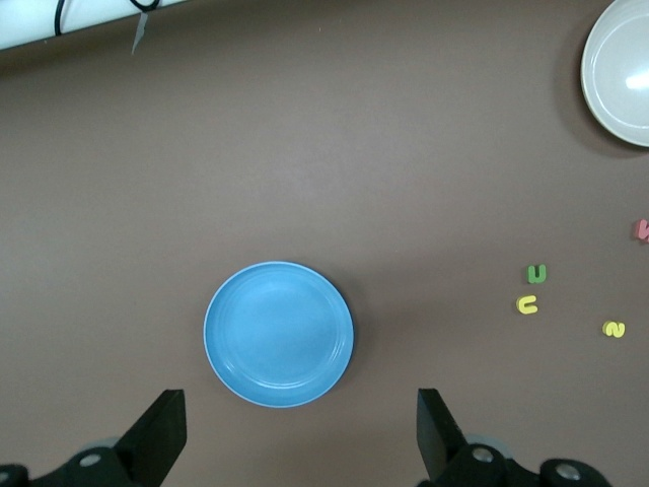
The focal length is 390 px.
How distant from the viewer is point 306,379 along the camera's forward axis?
1.759 ft

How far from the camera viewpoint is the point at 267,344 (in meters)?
0.537

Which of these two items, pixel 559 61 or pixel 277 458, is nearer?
pixel 559 61

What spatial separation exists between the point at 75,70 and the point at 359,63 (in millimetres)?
375

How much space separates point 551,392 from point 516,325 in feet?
0.356

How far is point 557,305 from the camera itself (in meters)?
0.530

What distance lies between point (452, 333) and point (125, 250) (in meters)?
0.463

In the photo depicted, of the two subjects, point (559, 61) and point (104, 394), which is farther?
point (104, 394)

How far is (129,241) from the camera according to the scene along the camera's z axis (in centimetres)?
53.5

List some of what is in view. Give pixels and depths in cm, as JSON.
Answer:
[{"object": "blue plate", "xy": [279, 333], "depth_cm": 53.5}]

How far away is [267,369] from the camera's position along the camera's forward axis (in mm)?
540

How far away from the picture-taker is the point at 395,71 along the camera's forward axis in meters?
0.505

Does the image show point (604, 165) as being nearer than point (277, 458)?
Yes

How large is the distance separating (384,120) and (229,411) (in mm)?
454

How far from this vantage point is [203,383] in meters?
0.552

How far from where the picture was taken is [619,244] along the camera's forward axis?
20.46 inches

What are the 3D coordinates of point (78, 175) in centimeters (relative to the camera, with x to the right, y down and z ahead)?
(-33.8, -9.9, 52.8)

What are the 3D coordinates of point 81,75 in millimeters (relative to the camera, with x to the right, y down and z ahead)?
(-326, -229, 517)
